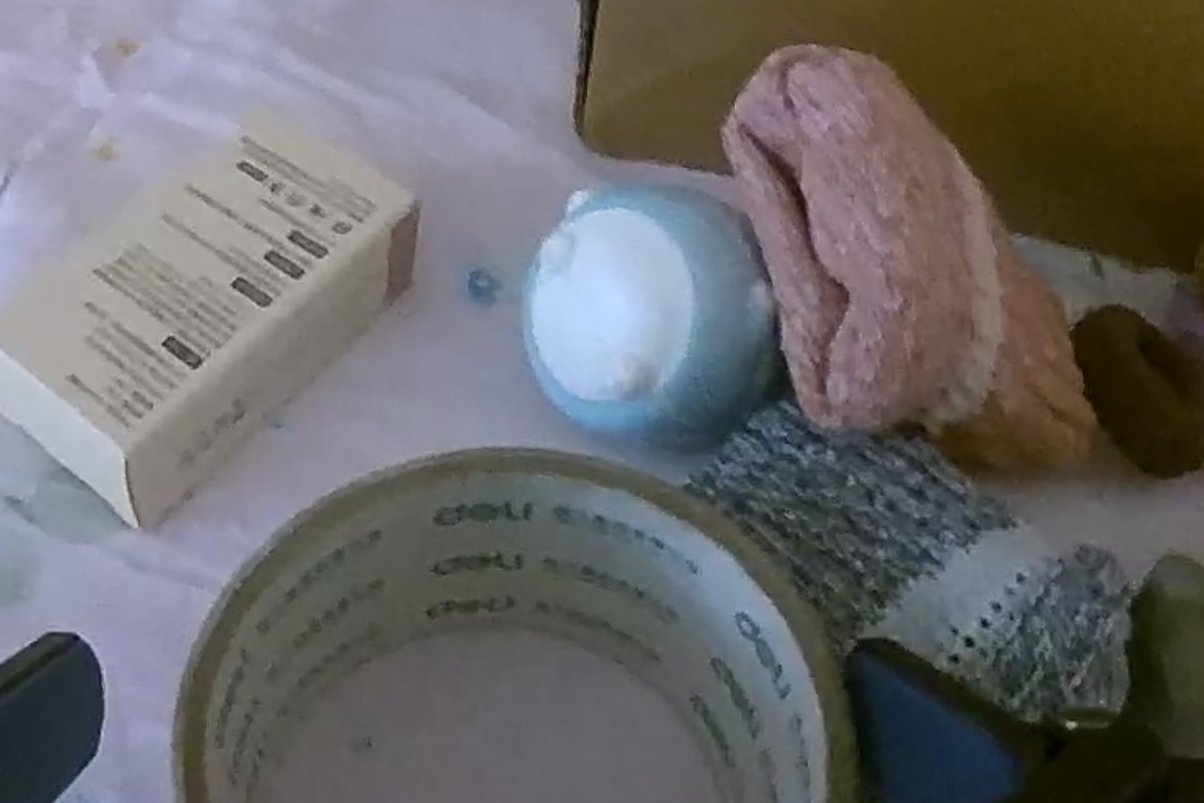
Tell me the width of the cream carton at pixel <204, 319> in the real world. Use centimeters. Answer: 4.8 centimeters
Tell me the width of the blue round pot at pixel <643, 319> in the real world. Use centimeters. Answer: 4.3 centimeters
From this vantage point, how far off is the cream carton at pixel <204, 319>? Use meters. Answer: 0.195 meters
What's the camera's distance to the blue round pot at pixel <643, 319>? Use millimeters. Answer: 184 millimeters
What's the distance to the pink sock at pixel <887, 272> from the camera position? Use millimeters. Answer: 167 millimeters
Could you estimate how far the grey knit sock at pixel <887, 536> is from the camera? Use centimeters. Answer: 16.0 centimeters
